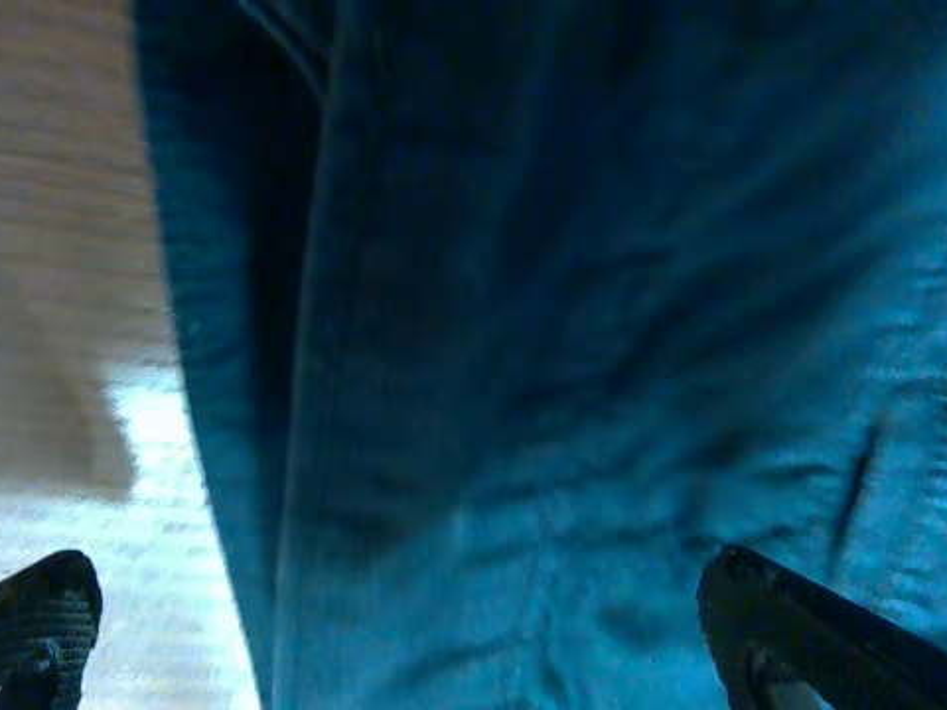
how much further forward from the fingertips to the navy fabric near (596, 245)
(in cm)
3.5 centimeters

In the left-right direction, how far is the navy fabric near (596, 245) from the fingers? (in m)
0.034 meters to the right

